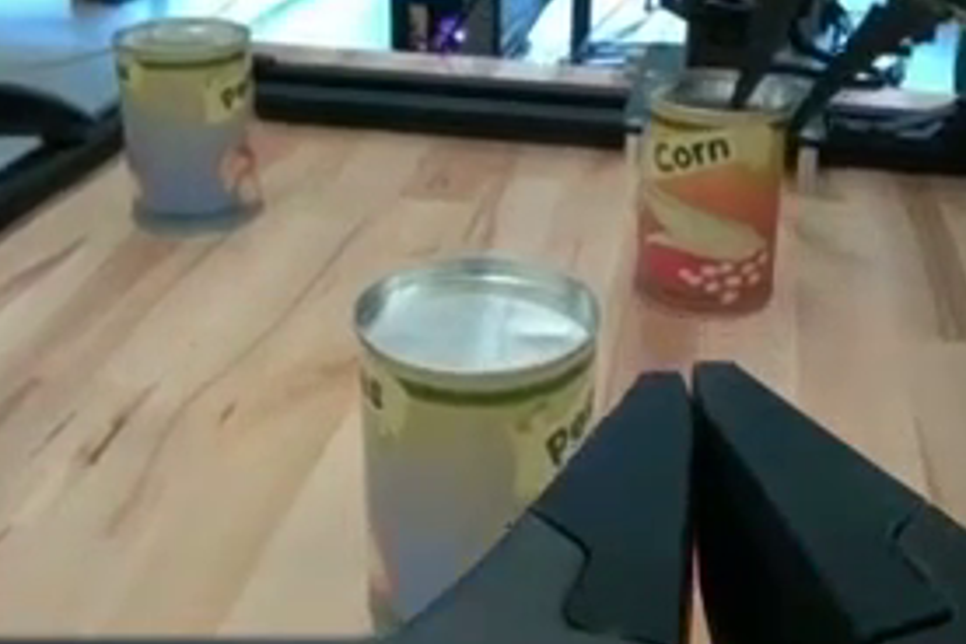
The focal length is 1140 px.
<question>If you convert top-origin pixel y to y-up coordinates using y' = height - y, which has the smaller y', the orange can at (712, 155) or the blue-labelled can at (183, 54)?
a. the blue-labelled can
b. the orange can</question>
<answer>b</answer>
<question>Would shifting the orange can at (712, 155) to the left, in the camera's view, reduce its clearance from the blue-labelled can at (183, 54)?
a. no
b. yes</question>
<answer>b</answer>
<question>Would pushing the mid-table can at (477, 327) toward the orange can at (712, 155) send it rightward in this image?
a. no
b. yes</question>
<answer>b</answer>
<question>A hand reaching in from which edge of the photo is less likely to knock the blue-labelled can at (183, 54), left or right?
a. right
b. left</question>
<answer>a</answer>
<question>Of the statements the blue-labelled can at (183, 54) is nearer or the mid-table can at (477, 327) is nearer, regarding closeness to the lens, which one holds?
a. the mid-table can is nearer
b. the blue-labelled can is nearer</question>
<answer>a</answer>
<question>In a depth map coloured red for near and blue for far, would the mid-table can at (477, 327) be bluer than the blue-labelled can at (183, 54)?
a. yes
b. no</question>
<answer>b</answer>
